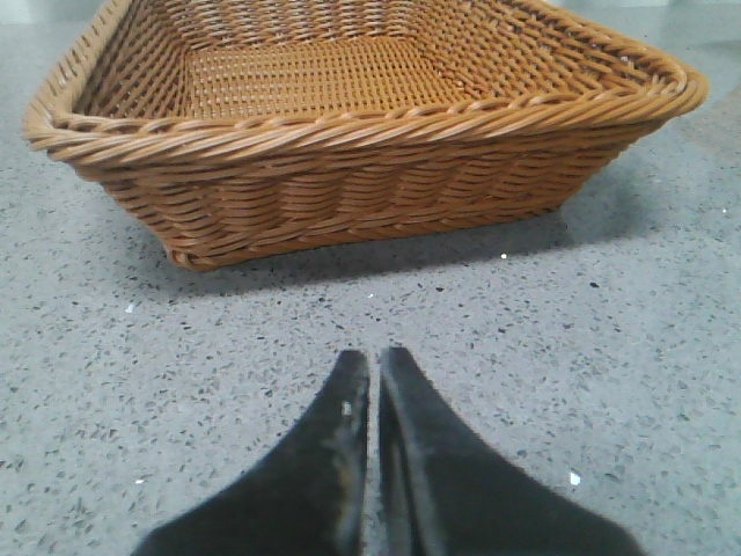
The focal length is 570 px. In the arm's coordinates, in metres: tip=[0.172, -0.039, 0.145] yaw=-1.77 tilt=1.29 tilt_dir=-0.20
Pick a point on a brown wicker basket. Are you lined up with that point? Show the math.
Brown wicker basket: at (349, 127)
Where the gripper would land if it went straight down: (361, 521)
Offset right in the picture ≈ -0.007 m
Offset up in the picture ≈ 0.089 m
Picture right, in the arm's axes = (cos(yaw), sin(yaw)) = (cos(-1.77), sin(-1.77)) = (-0.198, -0.980)
Picture up, in the arm's axes = (-sin(yaw), cos(yaw)) = (0.980, -0.198)
Move = offset right × picture right + offset up × picture up = -0.007 × (-0.198, -0.980) + 0.089 × (0.980, -0.198) = (0.089, -0.011) m
Goal = tip + move = (0.172, -0.039) + (0.089, -0.011) = (0.261, -0.050) m
Length of the move = √(0.089² + (-0.011)²) = 0.090 m
Lined up (within 0.02 m)? 0.090 ≥ 0.02, so no
